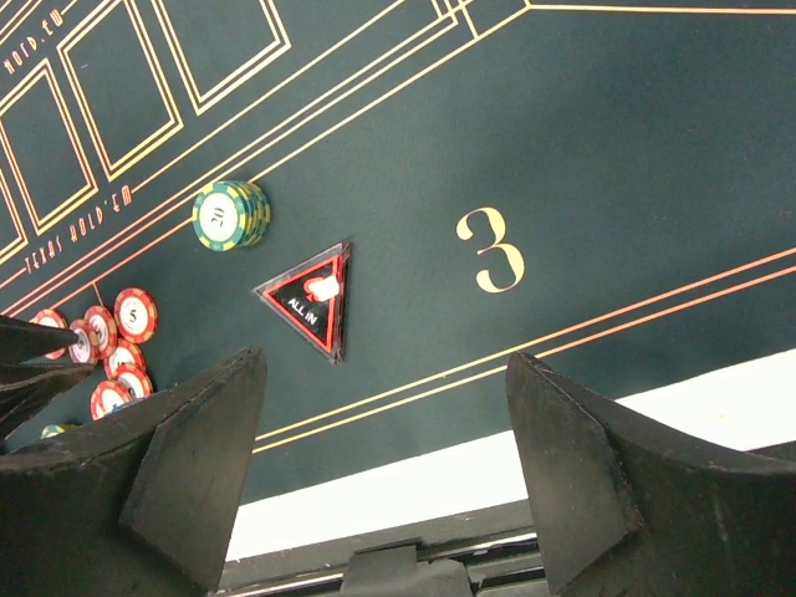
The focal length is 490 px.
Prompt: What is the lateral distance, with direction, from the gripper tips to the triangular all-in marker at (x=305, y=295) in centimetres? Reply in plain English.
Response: Compared with the fingertips, the triangular all-in marker at (x=305, y=295) sits off to the side by 5.0 cm left.

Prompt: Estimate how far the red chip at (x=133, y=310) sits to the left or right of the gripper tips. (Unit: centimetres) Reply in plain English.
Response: Centering the tool tip on the red chip at (x=133, y=310) calls for a sideways translation of 18.4 cm left.

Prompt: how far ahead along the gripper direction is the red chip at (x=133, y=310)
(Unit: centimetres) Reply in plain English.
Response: Counting only the direction the gripper points, the red chip at (x=133, y=310) is ahead of the jaw tips by 13.5 cm.

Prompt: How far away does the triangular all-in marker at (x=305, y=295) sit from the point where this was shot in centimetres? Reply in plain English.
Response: The distance from the camera to the triangular all-in marker at (x=305, y=295) comes out to 29.0 cm.

